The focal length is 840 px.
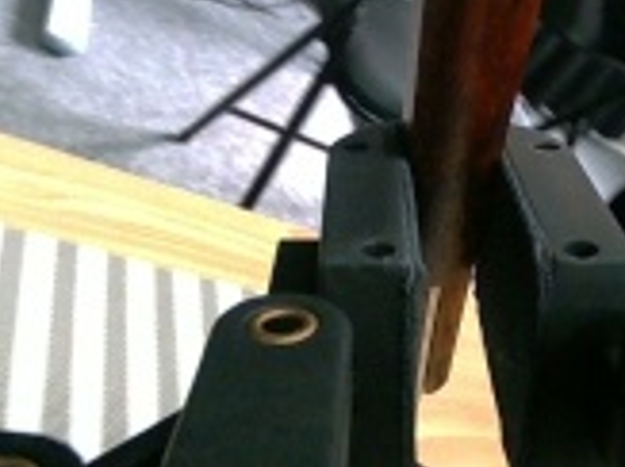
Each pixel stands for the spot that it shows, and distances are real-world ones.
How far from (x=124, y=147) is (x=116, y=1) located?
472mm

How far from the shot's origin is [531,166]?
0.091 m

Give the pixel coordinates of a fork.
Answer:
(465, 74)

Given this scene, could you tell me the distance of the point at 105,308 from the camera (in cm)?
36.1

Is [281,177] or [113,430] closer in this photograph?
[113,430]

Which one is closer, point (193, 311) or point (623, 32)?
point (193, 311)

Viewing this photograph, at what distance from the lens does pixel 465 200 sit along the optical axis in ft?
0.309

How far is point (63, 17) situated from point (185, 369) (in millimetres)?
1343

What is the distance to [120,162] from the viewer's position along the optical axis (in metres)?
1.412

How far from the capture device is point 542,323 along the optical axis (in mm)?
76

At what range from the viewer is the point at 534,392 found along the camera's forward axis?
0.261 feet

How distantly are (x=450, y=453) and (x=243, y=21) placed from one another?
5.631 feet

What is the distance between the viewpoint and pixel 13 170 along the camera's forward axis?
0.384 m

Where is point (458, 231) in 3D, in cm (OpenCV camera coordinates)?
(1.7, 0.0, 9.8)

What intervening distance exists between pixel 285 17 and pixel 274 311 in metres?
2.156

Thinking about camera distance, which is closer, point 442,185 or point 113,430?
point 442,185

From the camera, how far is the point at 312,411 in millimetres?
63

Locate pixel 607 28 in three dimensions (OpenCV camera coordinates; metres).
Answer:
(0.382, -0.265, 1.038)
